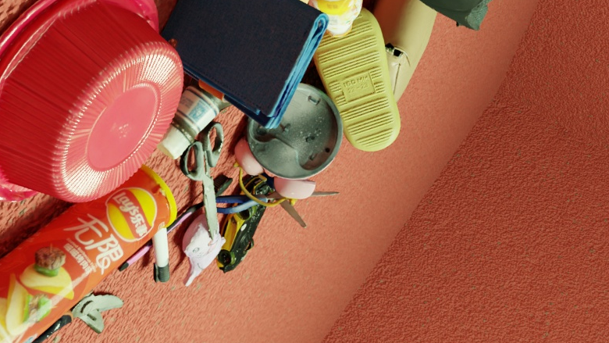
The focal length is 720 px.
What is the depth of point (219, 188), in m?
0.843
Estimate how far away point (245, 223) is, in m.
0.992
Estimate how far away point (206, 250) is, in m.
0.895
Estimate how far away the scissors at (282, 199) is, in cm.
91.4
